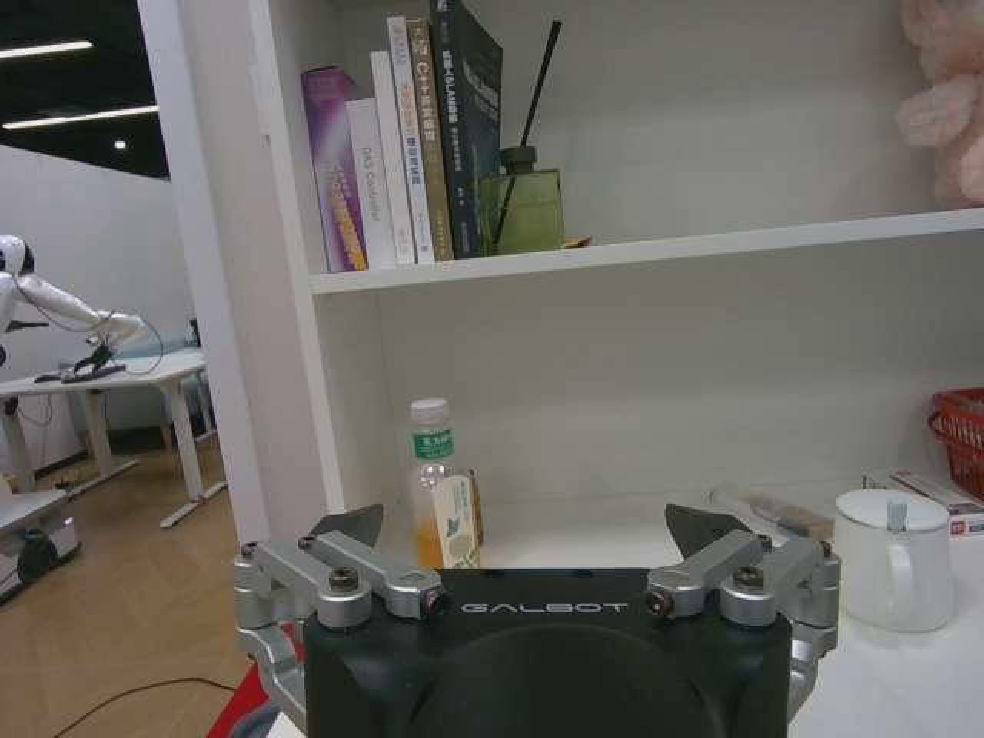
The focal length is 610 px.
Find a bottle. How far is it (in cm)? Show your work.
Location: (442, 498)
Edge pixels: (409, 486), (471, 480)
Span in pixels = √((471 - 409)² + (486 - 480)²) = 62 px
True span ≈ 6.8 cm
Depth = focal length × true span / span in pixels = 610 × 6.8 / 62 = 66.9 cm
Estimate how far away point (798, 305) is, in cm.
79.4
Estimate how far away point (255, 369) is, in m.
0.869
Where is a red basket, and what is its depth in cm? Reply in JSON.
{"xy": [958, 418], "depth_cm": 72.3}
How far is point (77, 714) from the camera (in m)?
1.694
